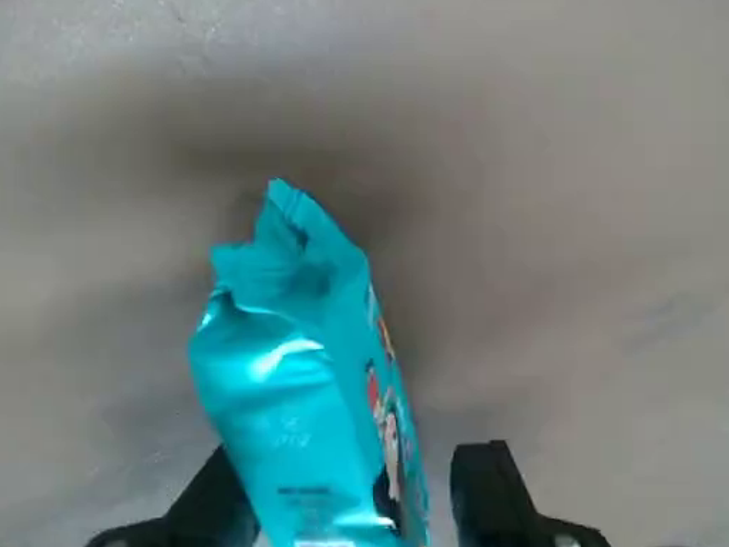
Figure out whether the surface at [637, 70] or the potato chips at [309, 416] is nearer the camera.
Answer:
the potato chips at [309, 416]
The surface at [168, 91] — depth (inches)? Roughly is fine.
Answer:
5 inches
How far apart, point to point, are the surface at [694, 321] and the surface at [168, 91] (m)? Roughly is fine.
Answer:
0.18 metres
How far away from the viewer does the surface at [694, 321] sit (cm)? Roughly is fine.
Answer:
19 centimetres
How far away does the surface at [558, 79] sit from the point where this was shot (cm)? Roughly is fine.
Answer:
15 centimetres
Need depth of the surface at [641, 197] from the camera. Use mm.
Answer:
167 millimetres
